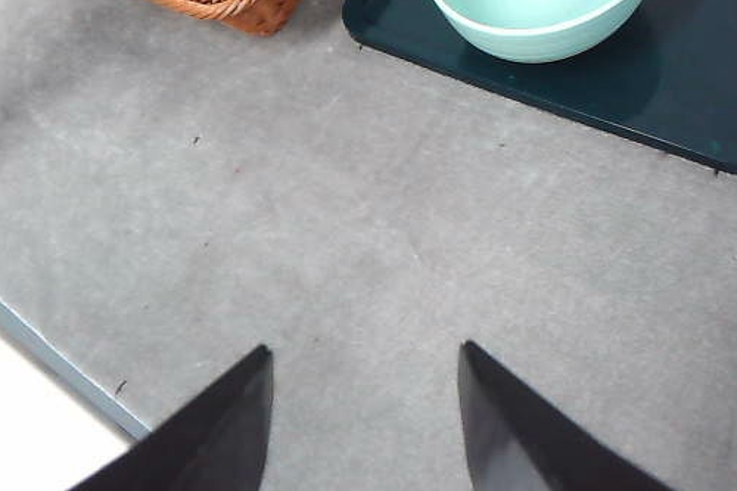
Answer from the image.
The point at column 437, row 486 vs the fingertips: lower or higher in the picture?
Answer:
lower
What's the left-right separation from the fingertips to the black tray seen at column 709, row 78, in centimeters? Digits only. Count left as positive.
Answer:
-17.3
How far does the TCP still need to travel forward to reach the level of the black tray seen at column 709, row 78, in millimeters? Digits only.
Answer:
230
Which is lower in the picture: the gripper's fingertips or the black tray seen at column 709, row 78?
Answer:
the gripper's fingertips
